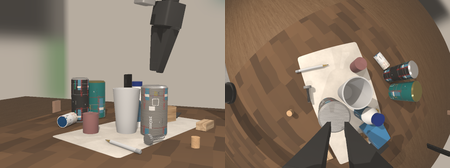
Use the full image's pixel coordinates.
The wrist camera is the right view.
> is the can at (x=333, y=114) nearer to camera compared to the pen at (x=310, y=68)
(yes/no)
yes
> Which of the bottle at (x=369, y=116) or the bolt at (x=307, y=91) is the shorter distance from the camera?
Going with the bottle.
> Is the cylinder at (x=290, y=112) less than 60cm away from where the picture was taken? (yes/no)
yes
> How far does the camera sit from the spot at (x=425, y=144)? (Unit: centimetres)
Depth: 118.3cm.
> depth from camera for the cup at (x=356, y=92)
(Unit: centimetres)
It's 28.2cm away.
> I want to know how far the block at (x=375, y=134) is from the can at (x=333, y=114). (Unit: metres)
~0.170m
